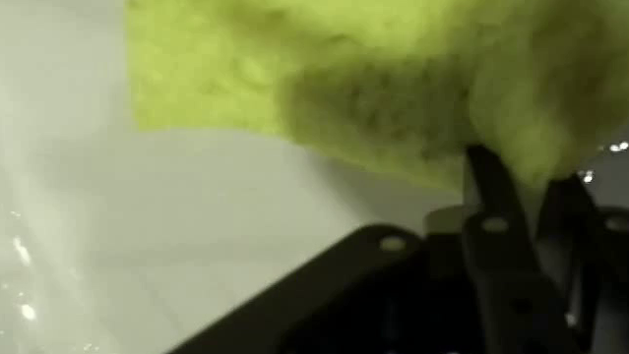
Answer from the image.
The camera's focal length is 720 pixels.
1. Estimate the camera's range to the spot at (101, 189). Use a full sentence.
The spot at (101, 189) appears at a camera distance of 223 mm.
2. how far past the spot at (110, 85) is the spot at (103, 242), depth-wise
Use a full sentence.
The difference in camera distance, the spot at (103, 242) minus the spot at (110, 85), is 34 mm.
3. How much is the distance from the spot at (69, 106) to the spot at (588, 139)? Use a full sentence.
Taking depth into account, the spot at (69, 106) and the spot at (588, 139) are 141 mm apart.
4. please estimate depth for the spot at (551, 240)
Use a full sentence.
The distance between the camera and the spot at (551, 240) comes out to 139 mm.
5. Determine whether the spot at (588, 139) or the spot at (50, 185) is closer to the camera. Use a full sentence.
The nearer to the camera, of the spot at (588, 139) and the spot at (50, 185), is the spot at (588, 139).
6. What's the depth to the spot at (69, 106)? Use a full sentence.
The image puts the spot at (69, 106) at a depth of 209 mm.
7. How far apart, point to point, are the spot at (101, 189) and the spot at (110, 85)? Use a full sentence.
As the crow flies, the spot at (101, 189) to the spot at (110, 85) is 37 mm.
